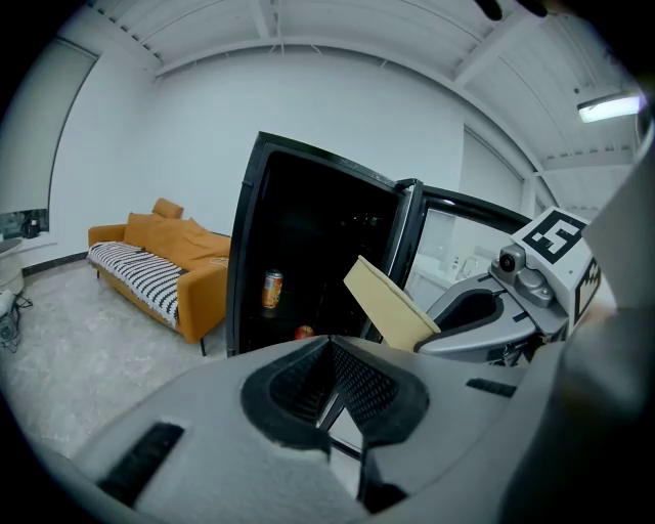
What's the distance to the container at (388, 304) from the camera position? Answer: 148 mm
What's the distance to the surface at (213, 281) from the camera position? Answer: 750 mm
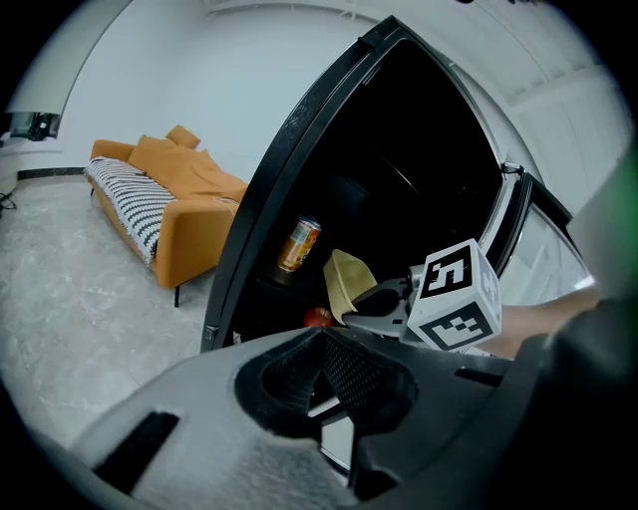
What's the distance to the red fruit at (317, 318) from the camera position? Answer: 353 mm
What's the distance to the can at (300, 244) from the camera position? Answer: 288 mm
